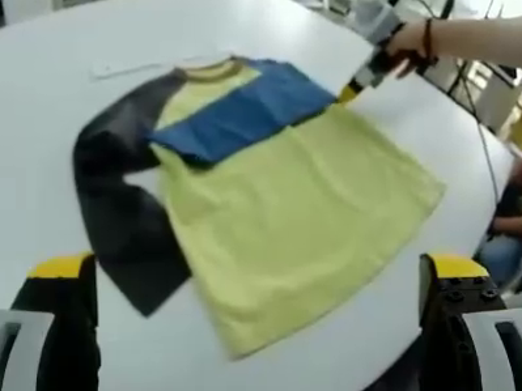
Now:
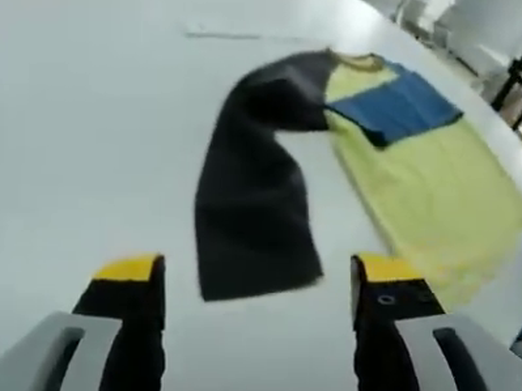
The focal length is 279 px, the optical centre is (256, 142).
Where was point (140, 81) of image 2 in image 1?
[58, 136]
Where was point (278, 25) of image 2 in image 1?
[178, 46]
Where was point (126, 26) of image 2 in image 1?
[45, 82]
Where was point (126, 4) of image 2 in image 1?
[44, 57]
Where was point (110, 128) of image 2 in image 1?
[41, 183]
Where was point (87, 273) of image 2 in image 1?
hidden
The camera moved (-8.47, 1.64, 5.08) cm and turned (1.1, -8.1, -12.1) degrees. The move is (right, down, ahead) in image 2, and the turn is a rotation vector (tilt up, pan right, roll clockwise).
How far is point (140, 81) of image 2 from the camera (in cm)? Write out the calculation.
Match in image 1: (58, 136)
Lens distortion: too large to triangulate
Depth ≈ 30.1 cm
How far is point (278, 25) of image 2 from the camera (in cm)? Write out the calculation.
Match in image 1: (178, 46)
Lens distortion: too large to triangulate
Depth ≈ 51.7 cm
